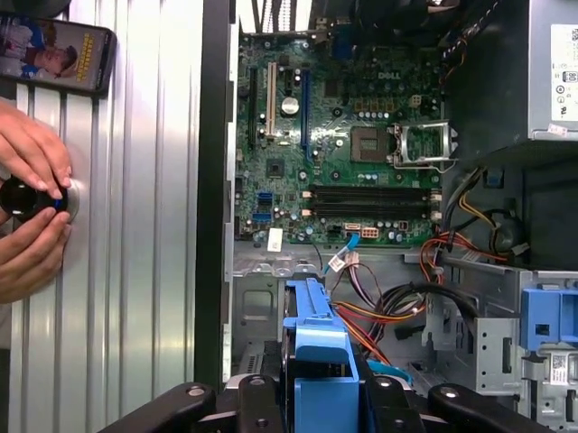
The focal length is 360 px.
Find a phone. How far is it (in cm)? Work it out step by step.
Location: (65, 56)
Edges: (48, 88), (60, 21)
Span in the image = sqrt((60 - 48)^2 + (88 - 21)^2) = 68 px
Physical span: about 8.1 cm
Distance from the camera = focal length * physical span / span in the image = 360 * 8.1 / 68 = 42.9 cm
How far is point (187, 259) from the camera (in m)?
0.438
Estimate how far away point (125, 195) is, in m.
0.437
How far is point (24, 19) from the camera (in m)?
0.427
